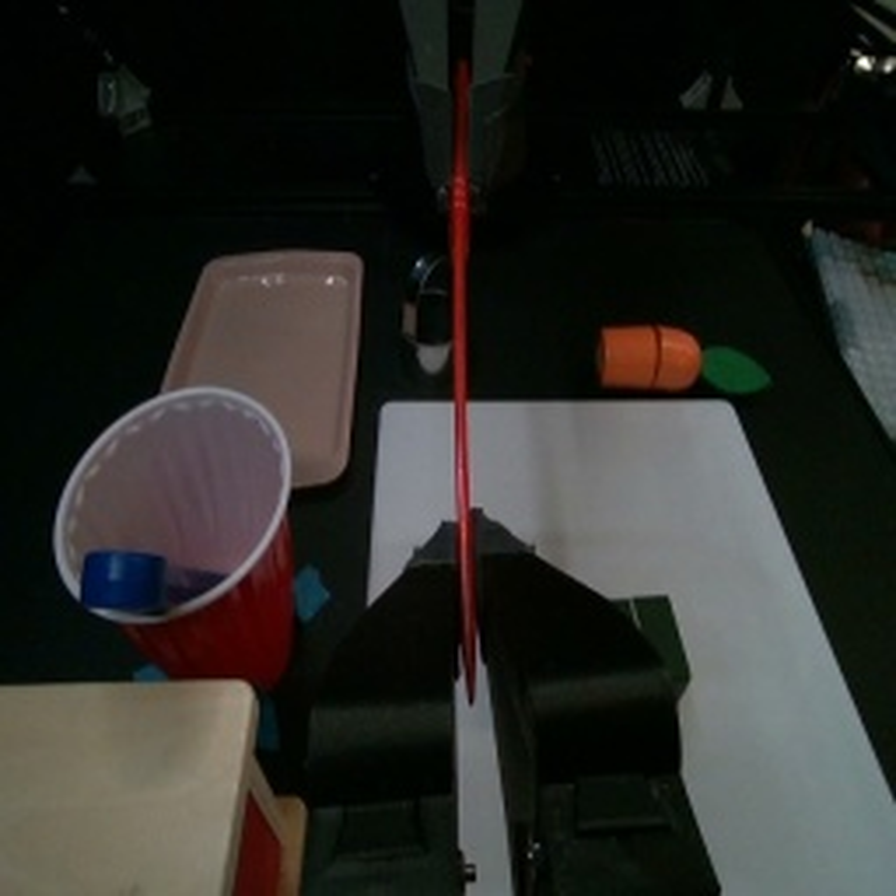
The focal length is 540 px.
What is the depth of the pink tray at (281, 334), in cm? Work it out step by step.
Real size ≈ 16.5 cm
Opposite edges: (172, 357), (356, 373)
Apparent size = √((356 - 172)² + (373 - 357)²) = 185 px
Distance = focal length × real size / apparent size = 540 × 16.5 / 185 = 48.2 cm
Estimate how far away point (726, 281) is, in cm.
53.7
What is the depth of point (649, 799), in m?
0.071
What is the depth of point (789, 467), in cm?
40.5
